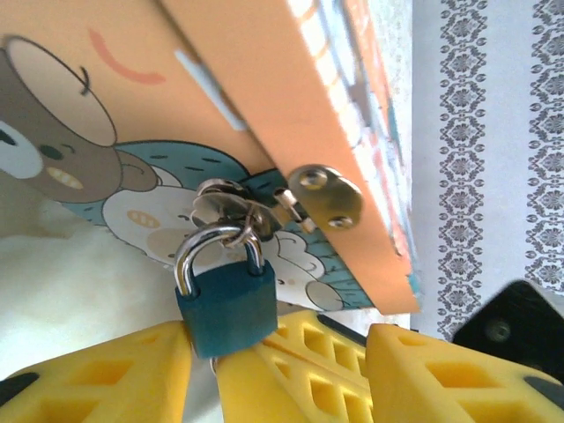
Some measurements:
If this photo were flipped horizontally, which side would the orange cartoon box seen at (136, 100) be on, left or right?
right

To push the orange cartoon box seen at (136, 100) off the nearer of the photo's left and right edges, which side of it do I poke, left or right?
right

